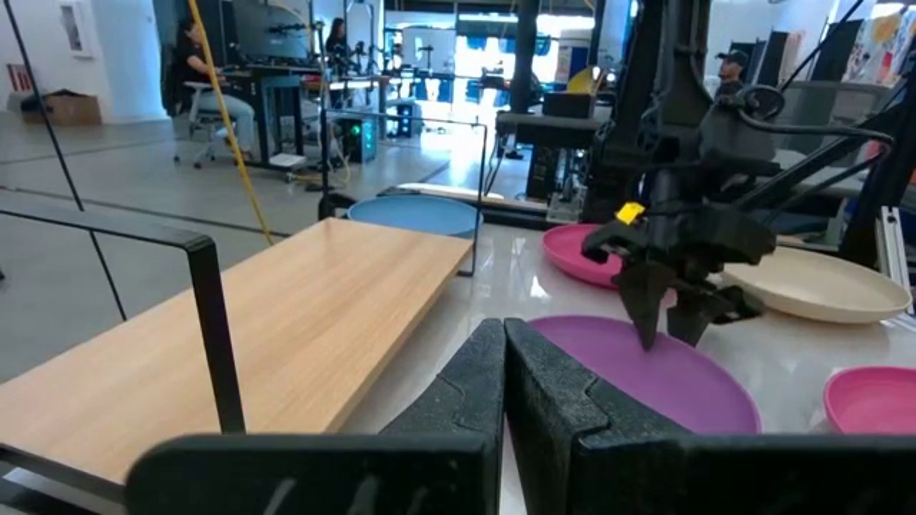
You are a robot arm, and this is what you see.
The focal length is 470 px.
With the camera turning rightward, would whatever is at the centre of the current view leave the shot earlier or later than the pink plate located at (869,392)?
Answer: earlier
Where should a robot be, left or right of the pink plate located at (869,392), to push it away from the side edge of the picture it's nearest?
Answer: right
